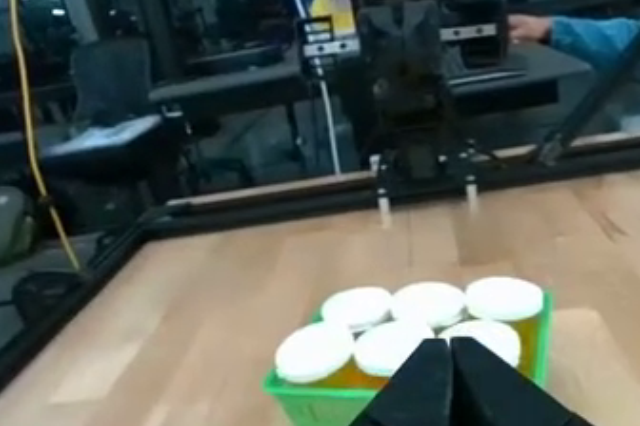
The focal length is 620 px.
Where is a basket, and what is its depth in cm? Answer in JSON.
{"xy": [322, 409], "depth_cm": 32.7}
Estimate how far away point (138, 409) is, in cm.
43.8
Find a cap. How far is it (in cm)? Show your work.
Position in the image: (315, 352)
Edge pixels: (277, 368), (350, 337)
Size in the image = √((350 - 277)² + (368 - 337)²) = 79 px
Physical size ≈ 4.4 cm
Depth = focal length × physical size / size in the image = 620 × 4.4 / 79 = 34.5 cm
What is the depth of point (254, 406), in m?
0.42
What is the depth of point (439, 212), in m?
0.71
